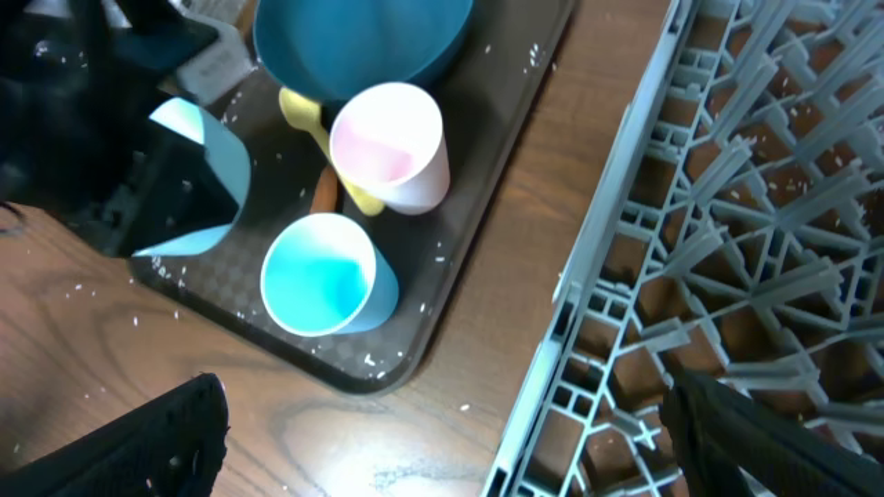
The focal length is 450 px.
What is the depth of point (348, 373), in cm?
34.0
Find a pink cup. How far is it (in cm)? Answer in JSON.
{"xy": [394, 144], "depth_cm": 34.1}
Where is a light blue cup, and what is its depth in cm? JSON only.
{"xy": [321, 278], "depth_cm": 32.8}
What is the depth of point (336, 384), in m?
0.34
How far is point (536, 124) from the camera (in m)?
0.37
